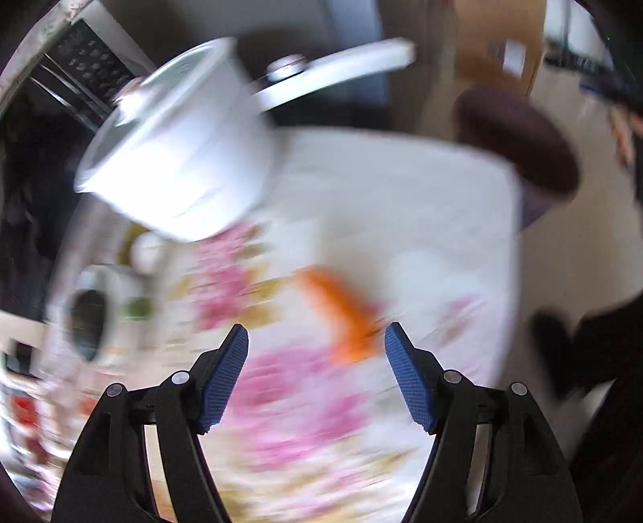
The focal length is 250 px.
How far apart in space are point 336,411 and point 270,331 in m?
0.107

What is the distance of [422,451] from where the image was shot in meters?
0.170

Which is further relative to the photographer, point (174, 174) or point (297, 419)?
point (297, 419)

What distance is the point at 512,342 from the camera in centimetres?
17.6

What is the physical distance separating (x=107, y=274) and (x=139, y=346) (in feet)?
0.374

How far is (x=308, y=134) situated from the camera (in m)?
0.322

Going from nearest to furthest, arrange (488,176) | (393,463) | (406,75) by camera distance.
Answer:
1. (393,463)
2. (488,176)
3. (406,75)

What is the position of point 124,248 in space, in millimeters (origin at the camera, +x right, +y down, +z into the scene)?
(-363, -34, 365)

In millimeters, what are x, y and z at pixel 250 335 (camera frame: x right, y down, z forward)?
(-72, 75, 256)

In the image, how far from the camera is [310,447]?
0.201 metres

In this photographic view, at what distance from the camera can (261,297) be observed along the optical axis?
0.869ft

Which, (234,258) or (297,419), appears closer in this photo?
(297,419)

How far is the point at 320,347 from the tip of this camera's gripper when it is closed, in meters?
0.110

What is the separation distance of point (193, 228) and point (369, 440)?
302mm

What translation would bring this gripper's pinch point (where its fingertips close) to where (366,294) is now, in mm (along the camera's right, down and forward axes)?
(48, -8, 103)

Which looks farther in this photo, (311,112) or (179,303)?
(311,112)

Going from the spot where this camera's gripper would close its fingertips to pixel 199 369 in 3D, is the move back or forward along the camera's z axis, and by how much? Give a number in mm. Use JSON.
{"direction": "back", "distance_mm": 52}

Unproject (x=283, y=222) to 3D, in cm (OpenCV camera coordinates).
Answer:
(-3.8, -5.2, 28.6)

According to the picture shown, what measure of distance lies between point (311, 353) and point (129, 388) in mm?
333

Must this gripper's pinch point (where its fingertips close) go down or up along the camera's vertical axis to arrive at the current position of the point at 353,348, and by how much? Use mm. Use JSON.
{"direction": "down", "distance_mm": 37}

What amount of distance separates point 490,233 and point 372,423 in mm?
225

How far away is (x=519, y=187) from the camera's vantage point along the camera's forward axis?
0.236 m

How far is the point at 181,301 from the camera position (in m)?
0.296

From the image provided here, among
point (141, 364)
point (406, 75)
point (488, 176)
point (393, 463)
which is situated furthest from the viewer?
point (406, 75)

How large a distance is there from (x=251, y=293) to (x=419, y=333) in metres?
0.182

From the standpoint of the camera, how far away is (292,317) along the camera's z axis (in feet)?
0.815

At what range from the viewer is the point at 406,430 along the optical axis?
182 millimetres
